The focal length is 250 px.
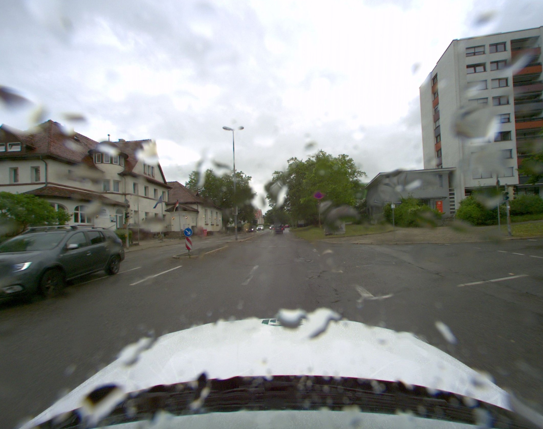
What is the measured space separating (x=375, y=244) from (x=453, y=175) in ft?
105

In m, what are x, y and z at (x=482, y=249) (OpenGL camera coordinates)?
(9.84, -1.60, -11.17)

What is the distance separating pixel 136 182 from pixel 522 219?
42707mm

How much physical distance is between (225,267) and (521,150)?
162ft

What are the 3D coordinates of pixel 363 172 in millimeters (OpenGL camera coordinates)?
(20279, 9112, -54165)

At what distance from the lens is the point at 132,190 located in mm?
31180

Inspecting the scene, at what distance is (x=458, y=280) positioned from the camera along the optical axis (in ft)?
20.2

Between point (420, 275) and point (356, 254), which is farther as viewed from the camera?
point (356, 254)

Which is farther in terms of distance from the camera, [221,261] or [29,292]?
[221,261]

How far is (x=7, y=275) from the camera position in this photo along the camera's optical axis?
490cm

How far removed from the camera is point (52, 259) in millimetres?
5525

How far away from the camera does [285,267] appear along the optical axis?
28.7ft

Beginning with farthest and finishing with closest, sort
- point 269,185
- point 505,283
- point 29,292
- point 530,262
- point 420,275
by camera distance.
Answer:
point 269,185 → point 530,262 → point 420,275 → point 505,283 → point 29,292

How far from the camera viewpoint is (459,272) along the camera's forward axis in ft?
23.2

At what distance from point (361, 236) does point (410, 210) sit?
10.3 meters

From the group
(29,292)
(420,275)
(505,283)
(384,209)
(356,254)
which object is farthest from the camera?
(384,209)

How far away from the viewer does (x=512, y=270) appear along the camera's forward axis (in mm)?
7041

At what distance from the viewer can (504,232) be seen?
16161 millimetres

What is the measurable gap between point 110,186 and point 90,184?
6.05ft

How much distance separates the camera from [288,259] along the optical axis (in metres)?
10.6

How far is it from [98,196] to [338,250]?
2703cm

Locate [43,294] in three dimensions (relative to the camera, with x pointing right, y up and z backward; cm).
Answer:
(-471, -165, -522)

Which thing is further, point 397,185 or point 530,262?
point 397,185
